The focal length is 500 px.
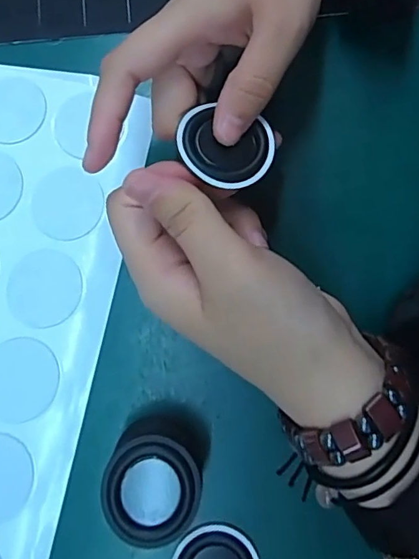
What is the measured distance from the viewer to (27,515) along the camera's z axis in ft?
0.838

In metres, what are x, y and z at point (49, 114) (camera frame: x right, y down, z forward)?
(-0.083, -0.087, 0.250)

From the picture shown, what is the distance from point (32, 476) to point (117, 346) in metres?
0.063

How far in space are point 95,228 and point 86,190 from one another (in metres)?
0.020

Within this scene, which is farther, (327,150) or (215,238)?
(327,150)

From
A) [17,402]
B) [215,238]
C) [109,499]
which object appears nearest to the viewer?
[215,238]

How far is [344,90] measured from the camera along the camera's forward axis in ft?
0.803

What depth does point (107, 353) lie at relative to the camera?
0.256m

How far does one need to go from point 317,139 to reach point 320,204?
0.034 meters

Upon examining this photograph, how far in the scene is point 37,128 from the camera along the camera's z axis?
0.250 m

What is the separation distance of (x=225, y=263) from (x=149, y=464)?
0.331ft

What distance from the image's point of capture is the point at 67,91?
24.9cm

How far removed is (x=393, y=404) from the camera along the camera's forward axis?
0.602 ft

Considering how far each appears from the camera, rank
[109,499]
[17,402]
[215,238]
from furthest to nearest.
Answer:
[17,402] → [109,499] → [215,238]

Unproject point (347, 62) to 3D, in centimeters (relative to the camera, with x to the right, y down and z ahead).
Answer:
(7.2, -11.3, 23.8)

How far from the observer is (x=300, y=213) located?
0.256m

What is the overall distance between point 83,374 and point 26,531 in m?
0.066

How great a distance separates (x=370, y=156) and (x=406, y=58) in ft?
0.180

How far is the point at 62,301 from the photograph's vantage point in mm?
253

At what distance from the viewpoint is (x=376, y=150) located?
10.03 inches

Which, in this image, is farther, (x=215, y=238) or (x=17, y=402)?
(x=17, y=402)

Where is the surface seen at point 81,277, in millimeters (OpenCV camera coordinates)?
(-61, -5, 254)
